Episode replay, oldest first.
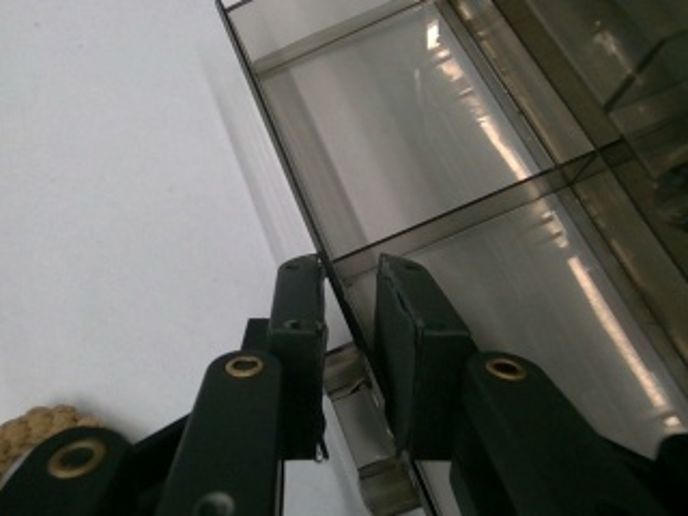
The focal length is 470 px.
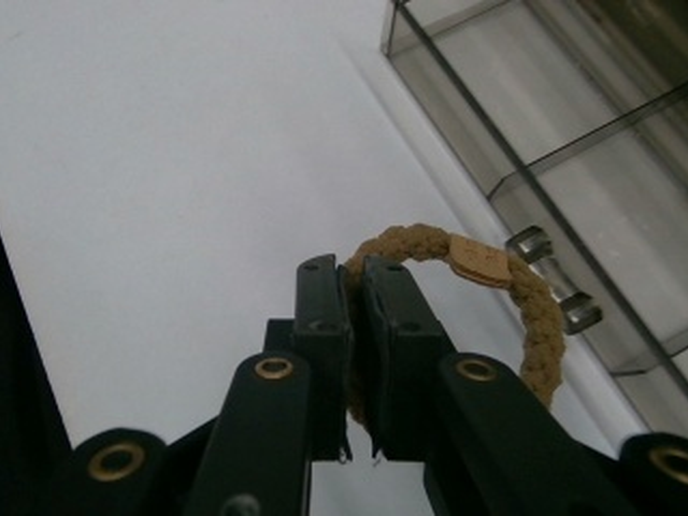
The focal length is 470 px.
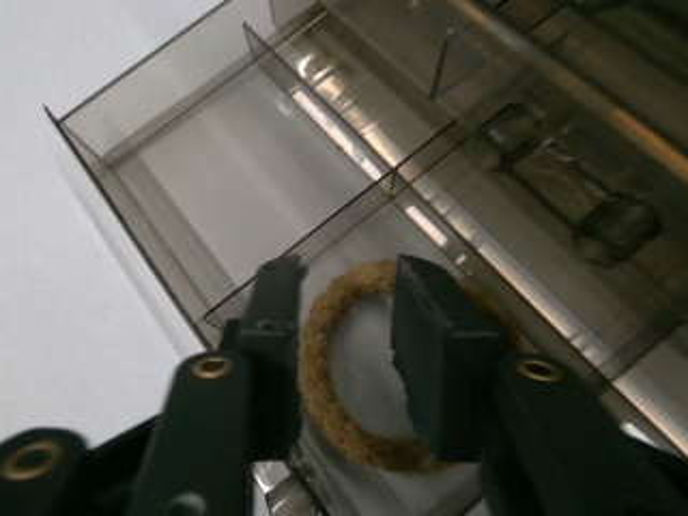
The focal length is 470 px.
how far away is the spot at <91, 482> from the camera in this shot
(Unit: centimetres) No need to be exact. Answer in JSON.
{"result_cm": 5}

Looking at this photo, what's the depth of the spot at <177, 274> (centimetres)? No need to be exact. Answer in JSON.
{"result_cm": 14}

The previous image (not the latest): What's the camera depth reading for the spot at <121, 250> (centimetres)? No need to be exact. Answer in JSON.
{"result_cm": 16}

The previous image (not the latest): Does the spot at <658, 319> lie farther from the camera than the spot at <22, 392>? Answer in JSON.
{"result": false}

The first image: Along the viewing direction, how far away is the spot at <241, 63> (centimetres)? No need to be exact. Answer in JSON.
{"result_cm": 15}

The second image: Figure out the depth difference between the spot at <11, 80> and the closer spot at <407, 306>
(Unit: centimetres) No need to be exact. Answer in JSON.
{"result_cm": 10}

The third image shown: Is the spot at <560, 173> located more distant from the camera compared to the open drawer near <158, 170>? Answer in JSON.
{"result": false}

